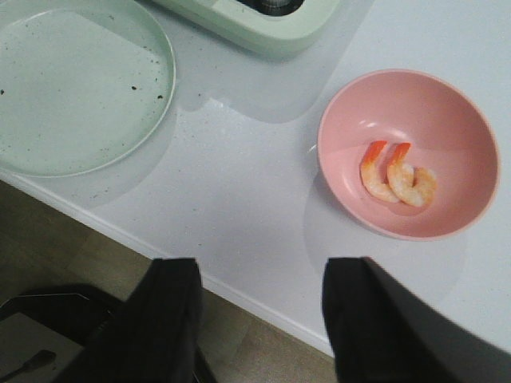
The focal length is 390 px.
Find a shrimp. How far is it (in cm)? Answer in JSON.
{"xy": [417, 195], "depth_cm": 32.0}
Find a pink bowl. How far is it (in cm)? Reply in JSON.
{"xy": [394, 105], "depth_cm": 33.4}
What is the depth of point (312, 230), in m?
0.329
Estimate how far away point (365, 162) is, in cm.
33.6
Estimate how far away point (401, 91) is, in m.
0.324
